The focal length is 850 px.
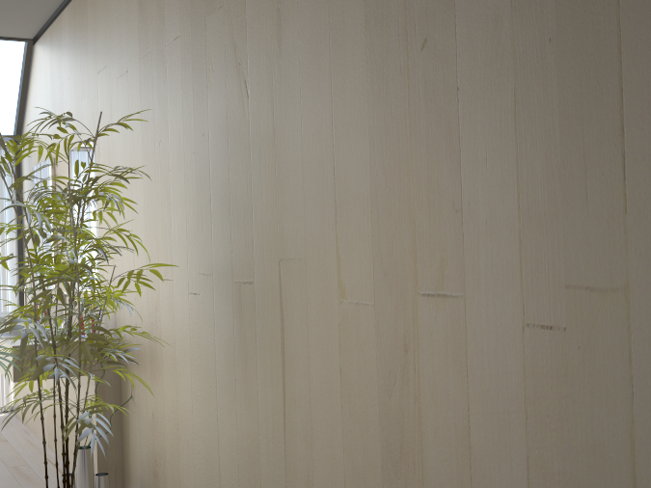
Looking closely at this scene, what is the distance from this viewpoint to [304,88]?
254 cm

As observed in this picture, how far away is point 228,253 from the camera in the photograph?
3.06m

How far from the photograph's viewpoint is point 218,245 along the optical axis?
3.14m

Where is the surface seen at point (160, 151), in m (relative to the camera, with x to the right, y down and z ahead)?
(-0.72, -0.40, 3.67)

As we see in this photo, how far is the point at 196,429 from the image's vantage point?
3386mm

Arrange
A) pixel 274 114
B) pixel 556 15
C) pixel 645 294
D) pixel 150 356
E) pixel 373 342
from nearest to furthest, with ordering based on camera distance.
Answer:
1. pixel 645 294
2. pixel 556 15
3. pixel 373 342
4. pixel 274 114
5. pixel 150 356

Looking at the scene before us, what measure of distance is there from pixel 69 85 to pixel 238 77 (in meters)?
2.51

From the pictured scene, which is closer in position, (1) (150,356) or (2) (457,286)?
(2) (457,286)

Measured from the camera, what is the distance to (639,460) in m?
1.52

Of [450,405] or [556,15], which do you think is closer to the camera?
[556,15]

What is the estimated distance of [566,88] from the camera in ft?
5.40

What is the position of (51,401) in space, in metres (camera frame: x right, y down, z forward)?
(-1.68, 0.97, 5.15)

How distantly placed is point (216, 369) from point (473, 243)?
156cm

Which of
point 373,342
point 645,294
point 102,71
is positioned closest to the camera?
point 645,294

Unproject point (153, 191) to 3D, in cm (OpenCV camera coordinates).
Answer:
(-77, -23, 377)

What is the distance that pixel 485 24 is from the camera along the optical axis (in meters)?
1.84

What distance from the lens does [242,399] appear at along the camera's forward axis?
2.99m

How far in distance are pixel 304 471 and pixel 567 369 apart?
116cm

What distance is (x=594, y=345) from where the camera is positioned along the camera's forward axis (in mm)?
1605

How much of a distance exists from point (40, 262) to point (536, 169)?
1.96 meters

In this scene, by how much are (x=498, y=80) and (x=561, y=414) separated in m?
0.69

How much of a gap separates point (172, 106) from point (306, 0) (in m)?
1.18

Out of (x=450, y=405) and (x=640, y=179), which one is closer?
(x=640, y=179)
